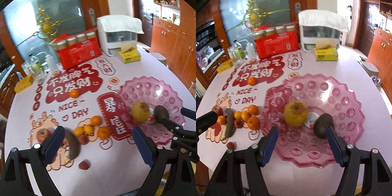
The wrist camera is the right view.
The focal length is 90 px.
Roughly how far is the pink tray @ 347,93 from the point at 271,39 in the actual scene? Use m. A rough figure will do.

The pink tray @ 347,93 and the point at 271,39 sit about 0.54 m from each other.

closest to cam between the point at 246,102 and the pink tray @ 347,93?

Depth-wise, of the point at 246,102 and the pink tray @ 347,93, the nearer is the pink tray @ 347,93.

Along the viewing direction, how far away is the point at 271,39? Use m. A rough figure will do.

The camera sees the point at 271,39 at a depth of 0.50 m.

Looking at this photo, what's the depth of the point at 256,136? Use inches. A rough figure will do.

The distance from the camera to the point at 256,136 is 11 in.

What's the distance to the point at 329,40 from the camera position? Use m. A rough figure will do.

From where the picture was taken, the point at 329,40 is about 0.43 m away.

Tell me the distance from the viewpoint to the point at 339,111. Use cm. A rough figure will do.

The camera is separated from the point at 339,111 by 26 cm.

